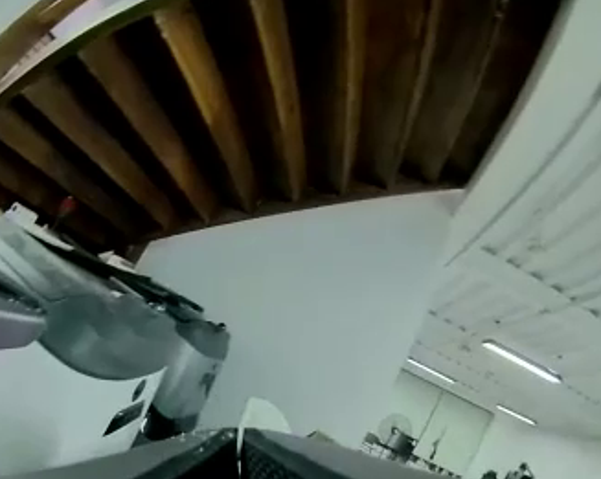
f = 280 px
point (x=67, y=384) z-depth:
26.4cm
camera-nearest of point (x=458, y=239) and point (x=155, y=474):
point (x=155, y=474)
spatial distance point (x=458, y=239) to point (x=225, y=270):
158.1cm
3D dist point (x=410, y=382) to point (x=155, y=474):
516.5cm
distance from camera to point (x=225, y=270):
158.5cm
